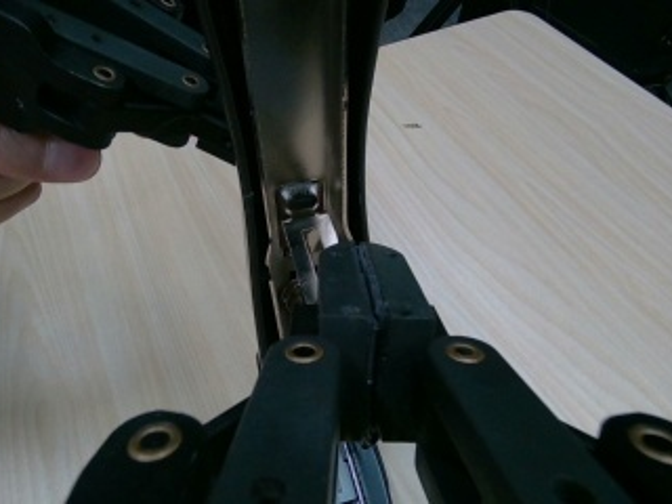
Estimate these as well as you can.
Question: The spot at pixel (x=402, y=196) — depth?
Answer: 335 millimetres

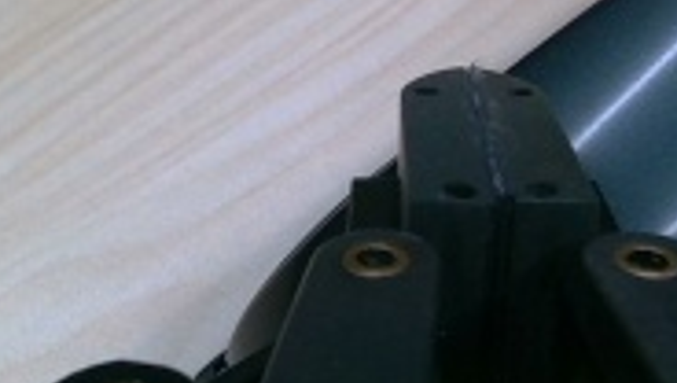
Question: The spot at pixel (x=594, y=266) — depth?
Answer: 75 millimetres

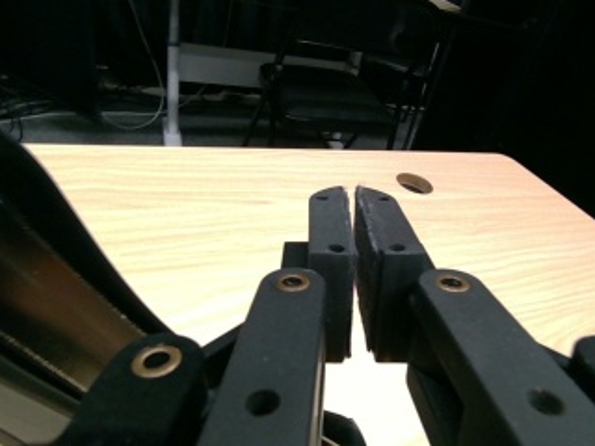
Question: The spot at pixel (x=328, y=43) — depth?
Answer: 1130 millimetres

